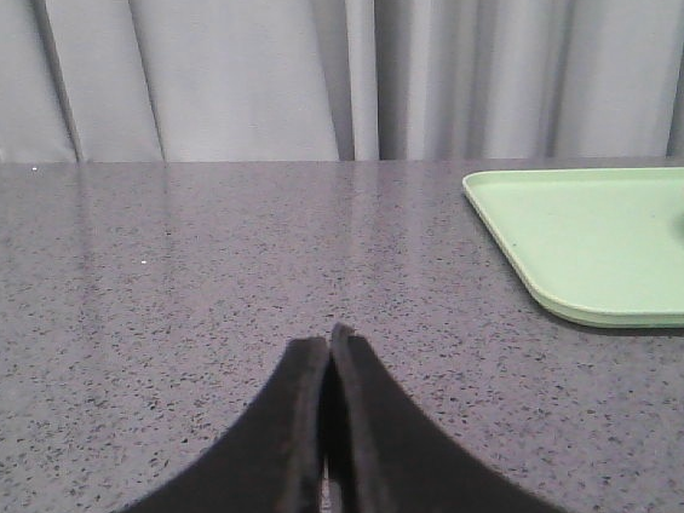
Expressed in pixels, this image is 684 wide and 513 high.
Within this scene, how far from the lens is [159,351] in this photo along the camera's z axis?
0.300m

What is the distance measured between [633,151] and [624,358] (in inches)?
17.08

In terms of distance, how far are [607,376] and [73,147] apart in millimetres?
589

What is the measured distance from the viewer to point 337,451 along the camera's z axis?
9.9 cm

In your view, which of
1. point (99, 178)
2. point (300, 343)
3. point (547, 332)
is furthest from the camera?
point (99, 178)

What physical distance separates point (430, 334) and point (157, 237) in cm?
23.6

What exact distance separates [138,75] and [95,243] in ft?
0.845

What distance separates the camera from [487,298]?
0.350 m

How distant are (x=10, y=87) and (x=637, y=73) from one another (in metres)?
0.649

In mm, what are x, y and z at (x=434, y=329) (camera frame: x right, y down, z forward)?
(49, 39, 317)

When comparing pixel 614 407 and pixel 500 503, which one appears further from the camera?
pixel 614 407

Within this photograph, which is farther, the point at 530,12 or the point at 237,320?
the point at 530,12

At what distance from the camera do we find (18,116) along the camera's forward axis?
2.041 ft

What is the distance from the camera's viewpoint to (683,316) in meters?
0.307

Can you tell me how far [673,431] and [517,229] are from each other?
0.729 ft

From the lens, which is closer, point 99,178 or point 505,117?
point 99,178

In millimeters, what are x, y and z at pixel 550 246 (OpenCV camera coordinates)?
(144, -7, 418)

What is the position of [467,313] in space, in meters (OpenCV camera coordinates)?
(0.070, 0.032, 0.332)

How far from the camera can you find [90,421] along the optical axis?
0.251 metres

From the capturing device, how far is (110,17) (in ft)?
1.923

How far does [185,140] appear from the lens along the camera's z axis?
0.650 m

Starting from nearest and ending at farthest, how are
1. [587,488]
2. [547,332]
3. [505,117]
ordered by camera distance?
[587,488] < [547,332] < [505,117]

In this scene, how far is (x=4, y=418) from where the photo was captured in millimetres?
254
